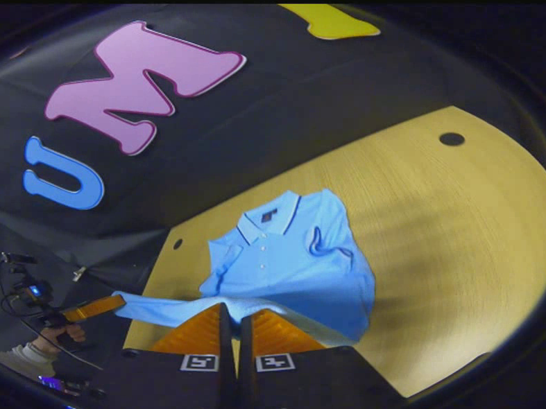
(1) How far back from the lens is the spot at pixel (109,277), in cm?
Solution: 66.5
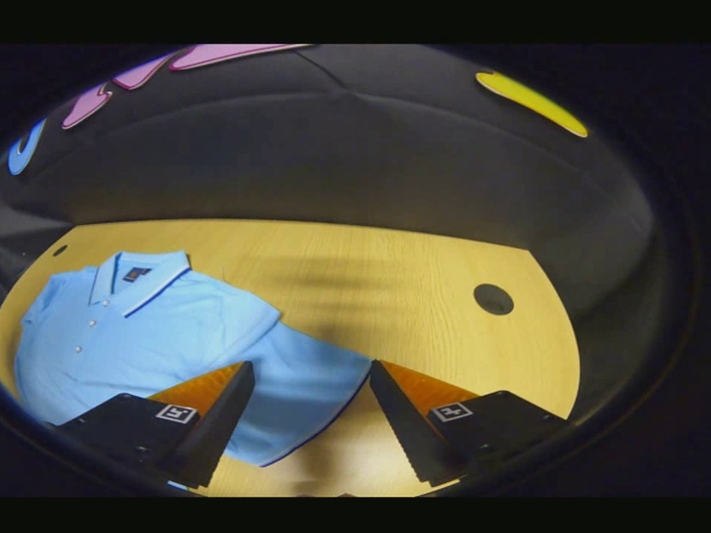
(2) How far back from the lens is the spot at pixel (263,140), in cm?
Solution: 20.8
